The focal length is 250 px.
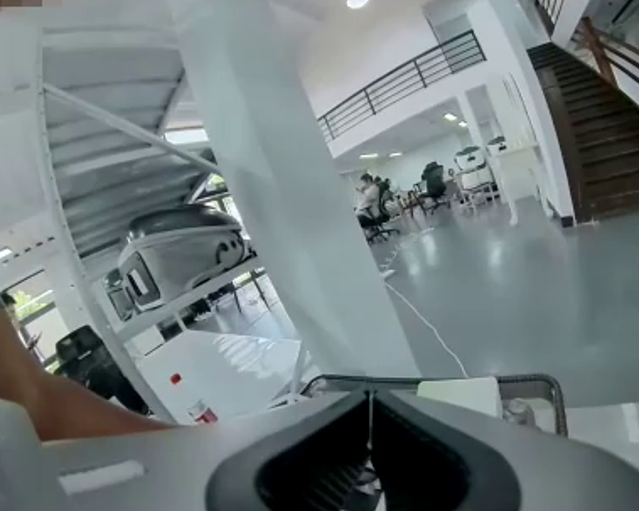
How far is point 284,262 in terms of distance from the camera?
2.319 feet

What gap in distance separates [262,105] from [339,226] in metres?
0.394

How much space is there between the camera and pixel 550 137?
1.457 meters

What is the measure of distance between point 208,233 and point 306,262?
0.388 meters

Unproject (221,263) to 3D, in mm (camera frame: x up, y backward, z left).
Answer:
(-26, -852, 326)

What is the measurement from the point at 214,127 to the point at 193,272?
426 mm

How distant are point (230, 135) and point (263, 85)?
0.557 feet

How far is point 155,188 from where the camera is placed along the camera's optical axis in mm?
1038

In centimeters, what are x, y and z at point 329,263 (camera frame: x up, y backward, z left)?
(-2.3, -69.1, -2.6)

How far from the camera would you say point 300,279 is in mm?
695

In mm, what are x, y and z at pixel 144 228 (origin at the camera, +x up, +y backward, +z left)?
(83, -712, 519)

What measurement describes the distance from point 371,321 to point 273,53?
2.881 ft

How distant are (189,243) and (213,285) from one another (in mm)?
152

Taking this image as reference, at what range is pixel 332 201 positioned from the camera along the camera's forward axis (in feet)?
2.425

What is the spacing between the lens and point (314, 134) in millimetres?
738

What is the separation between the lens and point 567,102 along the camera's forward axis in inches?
50.50

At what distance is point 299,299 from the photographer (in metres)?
0.730

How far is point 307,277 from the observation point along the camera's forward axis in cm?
67.9
